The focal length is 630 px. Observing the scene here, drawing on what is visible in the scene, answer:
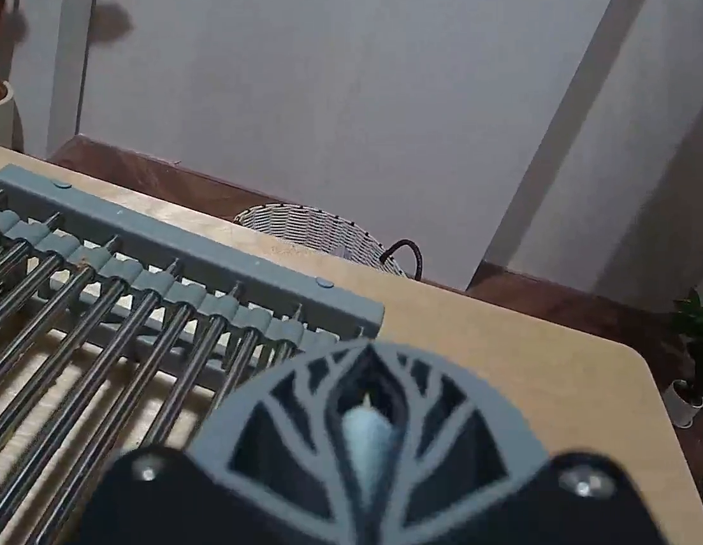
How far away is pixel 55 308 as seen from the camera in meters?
0.266

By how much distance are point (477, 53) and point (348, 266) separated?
1.128 m

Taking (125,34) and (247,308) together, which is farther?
(125,34)

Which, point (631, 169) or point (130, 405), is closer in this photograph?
point (130, 405)

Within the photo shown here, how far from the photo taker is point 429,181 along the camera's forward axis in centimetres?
166.0

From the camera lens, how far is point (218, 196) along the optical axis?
1.880m

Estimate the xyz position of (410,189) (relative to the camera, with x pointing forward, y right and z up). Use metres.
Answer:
(1.679, 0.161, 0.216)

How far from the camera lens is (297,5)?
160.2cm

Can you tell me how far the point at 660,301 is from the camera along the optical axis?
2.077 m

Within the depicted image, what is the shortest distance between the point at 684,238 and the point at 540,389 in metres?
1.760

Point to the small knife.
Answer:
(372, 435)

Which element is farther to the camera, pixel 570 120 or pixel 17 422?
pixel 570 120

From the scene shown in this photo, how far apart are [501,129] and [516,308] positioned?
0.602m

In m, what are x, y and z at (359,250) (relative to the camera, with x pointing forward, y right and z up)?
(1.344, 0.017, 0.040)

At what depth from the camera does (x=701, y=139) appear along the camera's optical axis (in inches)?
68.15

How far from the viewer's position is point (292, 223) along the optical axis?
135.6 centimetres

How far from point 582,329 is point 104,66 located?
165.8 centimetres

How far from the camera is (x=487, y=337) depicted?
18.72 inches
